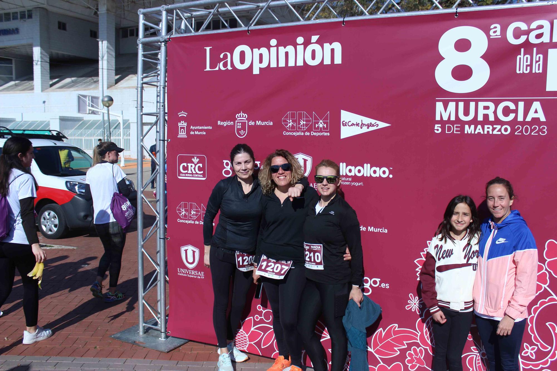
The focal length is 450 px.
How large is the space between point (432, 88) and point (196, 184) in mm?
2420

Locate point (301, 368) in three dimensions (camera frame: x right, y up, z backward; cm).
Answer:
(20, -161, -394)

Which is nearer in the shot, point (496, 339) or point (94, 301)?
point (496, 339)

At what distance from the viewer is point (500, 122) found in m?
3.42

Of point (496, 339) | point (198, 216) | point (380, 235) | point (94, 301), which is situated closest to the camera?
point (496, 339)

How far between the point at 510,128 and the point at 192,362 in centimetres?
344

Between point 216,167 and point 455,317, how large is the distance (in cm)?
254

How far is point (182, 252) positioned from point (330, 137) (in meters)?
1.99

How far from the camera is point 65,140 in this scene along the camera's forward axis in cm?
3130

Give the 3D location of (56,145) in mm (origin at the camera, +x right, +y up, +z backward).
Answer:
(-4854, 878, -9797)

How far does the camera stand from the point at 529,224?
340 centimetres

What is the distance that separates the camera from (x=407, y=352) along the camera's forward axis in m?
3.85

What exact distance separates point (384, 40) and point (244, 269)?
231cm

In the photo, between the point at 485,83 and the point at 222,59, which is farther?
the point at 222,59

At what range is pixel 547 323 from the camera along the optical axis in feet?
11.3

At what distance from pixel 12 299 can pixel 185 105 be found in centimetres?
363

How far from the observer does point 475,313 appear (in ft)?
10.7

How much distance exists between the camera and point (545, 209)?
334cm

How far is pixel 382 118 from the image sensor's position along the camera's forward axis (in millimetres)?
3775

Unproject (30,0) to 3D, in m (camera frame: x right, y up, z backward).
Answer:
(-20.59, 15.42, -37.22)

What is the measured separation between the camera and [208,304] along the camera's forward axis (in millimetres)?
4613

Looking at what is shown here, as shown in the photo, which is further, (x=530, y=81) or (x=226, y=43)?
(x=226, y=43)

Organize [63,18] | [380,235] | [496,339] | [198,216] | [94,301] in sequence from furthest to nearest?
[63,18] → [94,301] → [198,216] → [380,235] → [496,339]
